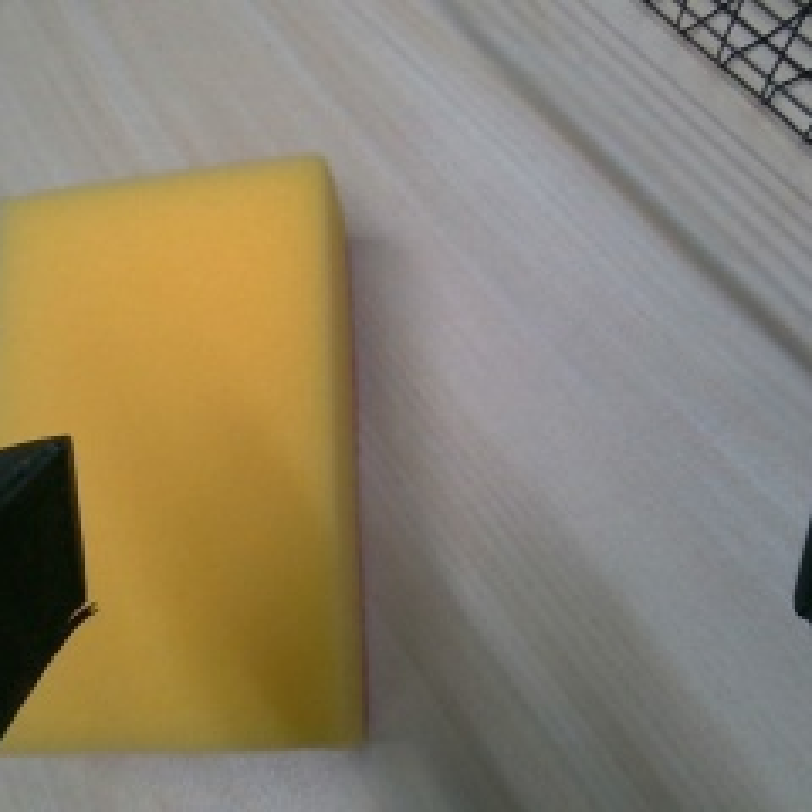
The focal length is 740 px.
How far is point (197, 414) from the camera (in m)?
0.133
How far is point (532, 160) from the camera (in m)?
0.170
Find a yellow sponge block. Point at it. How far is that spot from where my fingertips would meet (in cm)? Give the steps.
Where the fingertips would meet: at (421, 462), depth ≈ 11.2 cm
Yellow sponge block: at (167, 319), depth ≈ 14.0 cm
Forward = object depth − fingertip depth = 14.0 − 11.2 = 2.8 cm
Right of the fingertips ≈ -4.6 cm
Down from the fingertips ≈ -2.5 cm
Straight-line distance = √(forward² + right² + down²) = √(2.8² + (-4.6)² + (-2.5)²) = 5.9 cm
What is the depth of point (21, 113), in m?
0.199
